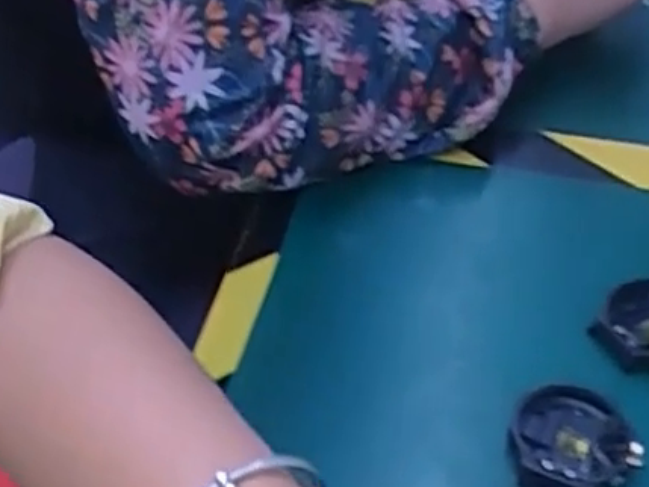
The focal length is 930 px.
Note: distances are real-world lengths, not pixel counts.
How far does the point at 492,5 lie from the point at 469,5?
17mm

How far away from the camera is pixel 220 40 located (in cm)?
42.8

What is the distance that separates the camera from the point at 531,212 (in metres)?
0.485

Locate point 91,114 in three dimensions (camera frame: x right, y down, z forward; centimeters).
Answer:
(-14.0, -7.8, 55.4)

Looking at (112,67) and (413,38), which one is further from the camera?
(413,38)

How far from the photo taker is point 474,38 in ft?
1.638

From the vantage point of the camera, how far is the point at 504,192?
50.0 cm

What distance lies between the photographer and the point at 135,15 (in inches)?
16.51

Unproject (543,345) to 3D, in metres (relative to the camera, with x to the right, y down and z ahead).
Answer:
(0.098, 0.046, 0.416)

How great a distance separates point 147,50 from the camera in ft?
1.395

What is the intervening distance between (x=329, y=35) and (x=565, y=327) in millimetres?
188

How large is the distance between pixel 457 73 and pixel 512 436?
0.702 feet

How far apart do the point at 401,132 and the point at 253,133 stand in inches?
3.73

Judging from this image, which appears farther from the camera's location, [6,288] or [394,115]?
[394,115]

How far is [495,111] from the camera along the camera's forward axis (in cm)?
51.0

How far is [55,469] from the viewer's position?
298 millimetres

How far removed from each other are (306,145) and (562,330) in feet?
0.499

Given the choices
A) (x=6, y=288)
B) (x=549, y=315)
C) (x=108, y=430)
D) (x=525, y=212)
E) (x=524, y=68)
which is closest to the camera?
(x=108, y=430)

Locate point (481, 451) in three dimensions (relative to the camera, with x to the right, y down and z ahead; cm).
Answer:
(6.4, 8.5, 38.0)

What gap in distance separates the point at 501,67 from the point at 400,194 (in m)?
0.087

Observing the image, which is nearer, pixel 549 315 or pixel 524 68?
pixel 549 315

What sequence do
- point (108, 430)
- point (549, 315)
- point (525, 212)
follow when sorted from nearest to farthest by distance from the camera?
point (108, 430)
point (549, 315)
point (525, 212)

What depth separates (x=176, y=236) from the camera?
0.575 metres
